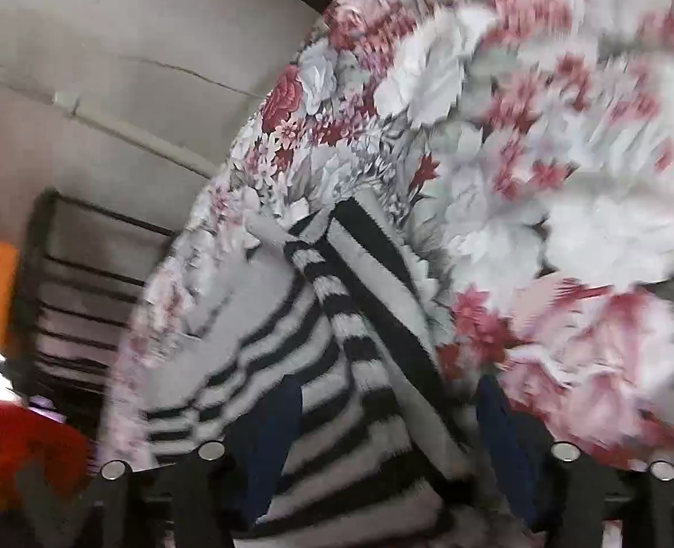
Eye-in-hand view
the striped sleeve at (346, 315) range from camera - 170 millimetres.
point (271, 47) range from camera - 641 millimetres.
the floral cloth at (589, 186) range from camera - 115 millimetres.
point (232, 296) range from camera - 324 millimetres.
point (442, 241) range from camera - 168 millimetres.
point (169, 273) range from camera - 488 millimetres.
